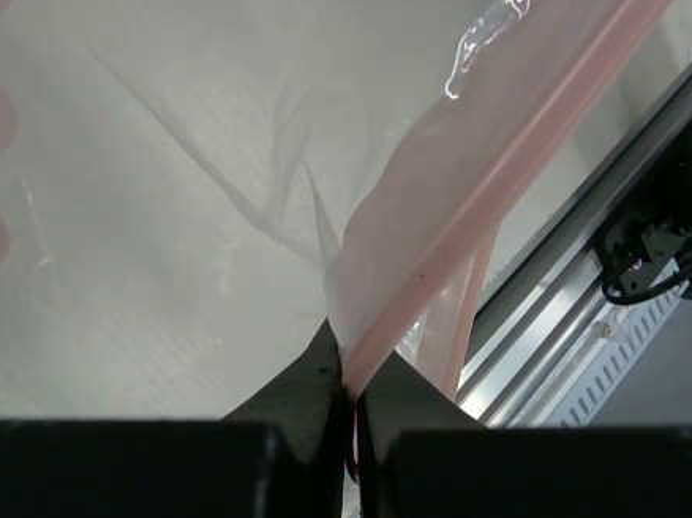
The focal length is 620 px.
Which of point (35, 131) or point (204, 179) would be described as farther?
point (204, 179)

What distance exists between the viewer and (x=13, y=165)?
0.854ft

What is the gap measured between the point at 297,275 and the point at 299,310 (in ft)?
0.063

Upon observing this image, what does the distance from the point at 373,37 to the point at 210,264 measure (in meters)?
0.154

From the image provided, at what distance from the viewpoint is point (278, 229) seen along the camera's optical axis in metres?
0.326

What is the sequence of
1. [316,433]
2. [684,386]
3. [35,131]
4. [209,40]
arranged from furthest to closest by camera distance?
[684,386] > [209,40] > [35,131] > [316,433]

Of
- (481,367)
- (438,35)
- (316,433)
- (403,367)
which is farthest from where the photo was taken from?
(481,367)

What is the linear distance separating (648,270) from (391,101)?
26.3 centimetres

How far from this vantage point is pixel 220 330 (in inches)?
12.48

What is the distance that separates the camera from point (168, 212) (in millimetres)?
295

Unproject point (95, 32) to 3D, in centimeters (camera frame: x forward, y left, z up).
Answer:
(26.9, 11.1, 10.0)

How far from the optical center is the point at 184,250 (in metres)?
0.302

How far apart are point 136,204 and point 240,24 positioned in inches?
4.02

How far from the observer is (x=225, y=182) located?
30.7 centimetres

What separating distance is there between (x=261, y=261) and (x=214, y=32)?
11.6cm

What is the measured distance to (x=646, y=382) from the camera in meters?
0.507

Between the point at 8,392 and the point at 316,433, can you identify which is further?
the point at 8,392

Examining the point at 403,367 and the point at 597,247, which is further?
the point at 597,247

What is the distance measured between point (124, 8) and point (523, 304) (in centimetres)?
30.6

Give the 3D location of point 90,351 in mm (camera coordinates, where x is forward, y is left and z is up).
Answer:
(287, 118, -42)

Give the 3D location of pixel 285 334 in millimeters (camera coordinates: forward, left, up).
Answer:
(336, 33, -40)

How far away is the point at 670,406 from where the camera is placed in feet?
1.733

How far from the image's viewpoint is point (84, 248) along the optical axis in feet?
0.917
